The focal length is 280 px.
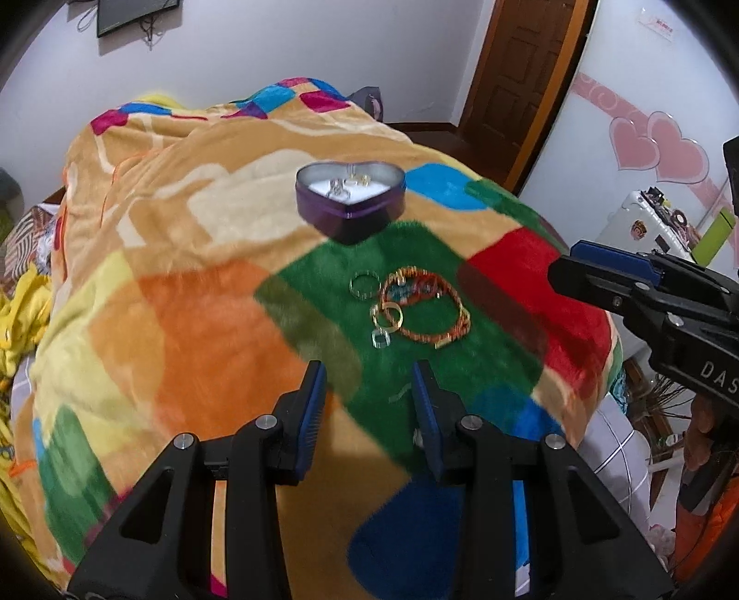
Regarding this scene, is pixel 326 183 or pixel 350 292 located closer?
pixel 350 292

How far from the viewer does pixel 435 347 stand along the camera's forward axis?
0.554 ft

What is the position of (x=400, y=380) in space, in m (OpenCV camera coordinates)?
(0.017, 0.046, 0.153)

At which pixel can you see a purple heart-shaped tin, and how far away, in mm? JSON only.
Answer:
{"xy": [350, 203], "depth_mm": 198}

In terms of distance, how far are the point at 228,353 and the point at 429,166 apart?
0.310m

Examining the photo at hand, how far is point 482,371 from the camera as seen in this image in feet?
0.528

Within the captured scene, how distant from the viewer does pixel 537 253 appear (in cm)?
23.5

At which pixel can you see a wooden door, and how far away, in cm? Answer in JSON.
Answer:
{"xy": [522, 78], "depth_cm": 121.6}

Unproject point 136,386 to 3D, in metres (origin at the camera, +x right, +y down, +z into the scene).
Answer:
(-0.120, 0.045, 0.103)

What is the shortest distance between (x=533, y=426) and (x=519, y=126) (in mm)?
1984

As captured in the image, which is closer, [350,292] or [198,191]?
[350,292]

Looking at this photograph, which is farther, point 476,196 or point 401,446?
point 476,196

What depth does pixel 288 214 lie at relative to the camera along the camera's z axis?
24.4cm

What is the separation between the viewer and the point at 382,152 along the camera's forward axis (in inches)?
12.94

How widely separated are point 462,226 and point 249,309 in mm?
188

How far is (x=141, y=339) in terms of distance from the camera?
0.376 ft

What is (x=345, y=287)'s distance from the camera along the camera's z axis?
194 mm

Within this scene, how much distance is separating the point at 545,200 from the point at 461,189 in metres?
1.035

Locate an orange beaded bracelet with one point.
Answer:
(432, 306)

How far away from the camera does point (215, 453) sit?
61mm

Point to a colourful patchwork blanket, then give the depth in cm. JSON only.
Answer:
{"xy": [208, 286], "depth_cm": 17.8}

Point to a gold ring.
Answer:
[400,316]
